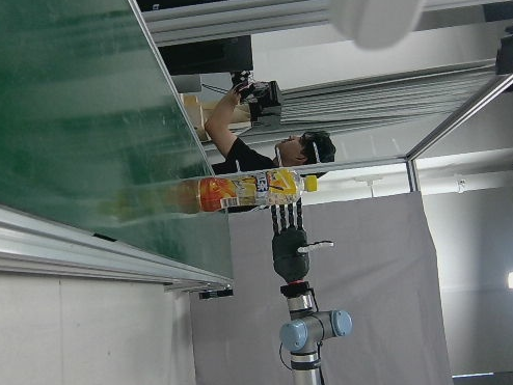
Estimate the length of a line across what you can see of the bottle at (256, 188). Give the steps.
Real size ≈ 6.0 cm
Opposite edges: (255, 172), (258, 204)
Apparent size = sqrt((258 - 255)^2 + (204 - 172)^2) = 32 px
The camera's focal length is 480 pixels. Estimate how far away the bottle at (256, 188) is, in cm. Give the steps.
Distance from the camera = focal length * real size / apparent size = 480 * 6.0 / 32 = 90.0 cm
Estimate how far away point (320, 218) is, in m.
1.852
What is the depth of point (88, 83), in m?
0.321
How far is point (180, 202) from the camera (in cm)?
67.1
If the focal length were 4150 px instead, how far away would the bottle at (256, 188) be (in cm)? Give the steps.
Distance from the camera = focal length * real size / apparent size = 4150 * 6.0 / 32 = 778.1 cm
